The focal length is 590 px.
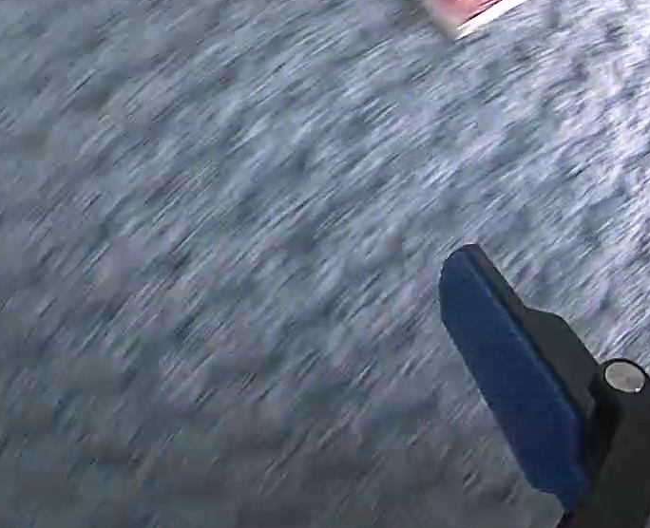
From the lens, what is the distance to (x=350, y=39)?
8.60 inches

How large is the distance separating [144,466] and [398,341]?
0.299 ft

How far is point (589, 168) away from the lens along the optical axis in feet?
0.701

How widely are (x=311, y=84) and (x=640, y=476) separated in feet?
0.600

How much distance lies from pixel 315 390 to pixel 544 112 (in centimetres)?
13.6

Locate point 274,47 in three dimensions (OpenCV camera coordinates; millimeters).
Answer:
(-19, -83, 215)

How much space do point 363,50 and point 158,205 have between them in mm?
99

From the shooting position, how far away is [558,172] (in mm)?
213

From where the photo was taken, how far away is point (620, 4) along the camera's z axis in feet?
0.763

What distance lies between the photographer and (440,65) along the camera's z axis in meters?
0.221

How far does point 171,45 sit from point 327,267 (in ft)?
0.347

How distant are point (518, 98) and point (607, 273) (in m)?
0.078

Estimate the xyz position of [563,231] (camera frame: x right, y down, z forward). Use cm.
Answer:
(9.0, -0.8, 20.7)

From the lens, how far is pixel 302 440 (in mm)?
183

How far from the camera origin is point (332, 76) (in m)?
0.214

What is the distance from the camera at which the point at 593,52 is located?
0.225 metres

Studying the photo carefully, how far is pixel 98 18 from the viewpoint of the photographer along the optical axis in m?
0.207

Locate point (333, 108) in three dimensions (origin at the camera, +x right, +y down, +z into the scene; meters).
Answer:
(0.004, -0.057, 0.212)
